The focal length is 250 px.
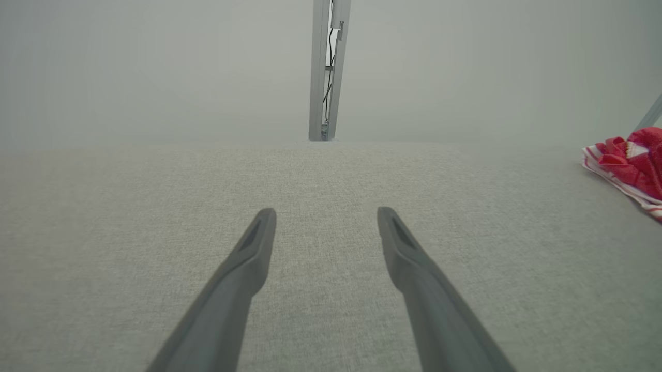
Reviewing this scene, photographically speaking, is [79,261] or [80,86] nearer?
[79,261]

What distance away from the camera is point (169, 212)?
0.21 metres

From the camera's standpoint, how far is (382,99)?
62.8cm

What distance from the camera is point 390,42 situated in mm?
554

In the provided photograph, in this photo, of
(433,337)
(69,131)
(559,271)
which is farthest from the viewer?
(69,131)

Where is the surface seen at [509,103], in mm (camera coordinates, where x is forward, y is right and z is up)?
(680, 490, 258)

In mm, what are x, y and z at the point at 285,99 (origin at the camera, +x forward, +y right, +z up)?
(583, -104, 225)

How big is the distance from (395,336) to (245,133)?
22.72 inches

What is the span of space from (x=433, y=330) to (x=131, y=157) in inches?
13.38

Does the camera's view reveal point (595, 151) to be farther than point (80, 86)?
No

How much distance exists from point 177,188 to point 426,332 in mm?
242

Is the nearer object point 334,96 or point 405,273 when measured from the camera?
point 405,273

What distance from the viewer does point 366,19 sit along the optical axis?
52.3 centimetres

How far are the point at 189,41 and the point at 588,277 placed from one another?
26.41 inches

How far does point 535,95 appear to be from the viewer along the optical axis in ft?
2.22

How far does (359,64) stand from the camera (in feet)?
1.88

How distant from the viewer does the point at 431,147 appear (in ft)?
1.23

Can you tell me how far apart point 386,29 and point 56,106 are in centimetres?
71.7

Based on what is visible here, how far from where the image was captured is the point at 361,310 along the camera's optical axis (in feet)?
0.49

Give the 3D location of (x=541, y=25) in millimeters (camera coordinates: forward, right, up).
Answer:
(573, 502, 412)

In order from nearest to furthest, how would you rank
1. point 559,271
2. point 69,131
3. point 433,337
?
point 433,337 → point 559,271 → point 69,131

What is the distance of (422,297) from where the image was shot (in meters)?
0.07

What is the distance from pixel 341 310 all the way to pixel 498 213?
187 mm
